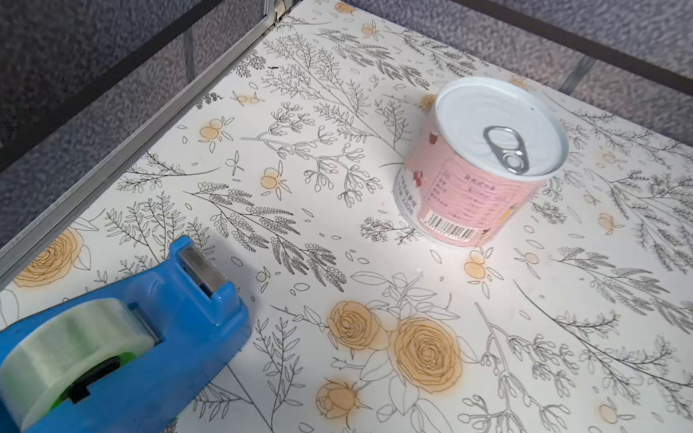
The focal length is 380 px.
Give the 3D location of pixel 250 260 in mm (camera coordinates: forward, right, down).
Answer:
(217, -56, 24)

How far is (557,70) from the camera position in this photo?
1.402ft

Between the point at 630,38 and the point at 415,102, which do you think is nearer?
the point at 415,102

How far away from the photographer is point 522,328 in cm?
23.8

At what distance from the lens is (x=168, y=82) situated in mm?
330

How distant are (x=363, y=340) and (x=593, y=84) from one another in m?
0.35

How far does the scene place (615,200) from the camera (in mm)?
326

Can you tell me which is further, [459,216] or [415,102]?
[415,102]

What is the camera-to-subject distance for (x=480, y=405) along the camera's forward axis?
0.20 meters

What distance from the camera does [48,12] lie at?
20.2 centimetres

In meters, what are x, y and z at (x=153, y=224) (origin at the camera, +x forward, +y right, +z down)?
(0.212, -0.114, 0.004)

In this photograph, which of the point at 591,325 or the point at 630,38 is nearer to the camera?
the point at 591,325

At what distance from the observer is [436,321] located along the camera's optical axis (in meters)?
0.23

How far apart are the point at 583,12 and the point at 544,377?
311 millimetres

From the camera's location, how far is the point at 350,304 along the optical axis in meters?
0.22

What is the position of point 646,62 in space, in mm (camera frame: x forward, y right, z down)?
(402, 251, -120)

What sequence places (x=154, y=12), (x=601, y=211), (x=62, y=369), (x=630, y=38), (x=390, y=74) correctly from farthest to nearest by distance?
(x=630, y=38) → (x=390, y=74) → (x=601, y=211) → (x=154, y=12) → (x=62, y=369)

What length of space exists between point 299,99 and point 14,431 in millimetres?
264

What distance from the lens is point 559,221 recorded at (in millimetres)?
299

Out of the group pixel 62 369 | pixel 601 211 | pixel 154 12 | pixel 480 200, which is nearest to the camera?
pixel 62 369

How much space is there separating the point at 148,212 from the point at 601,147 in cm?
35.2

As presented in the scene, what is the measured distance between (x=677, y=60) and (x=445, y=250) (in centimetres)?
28.6
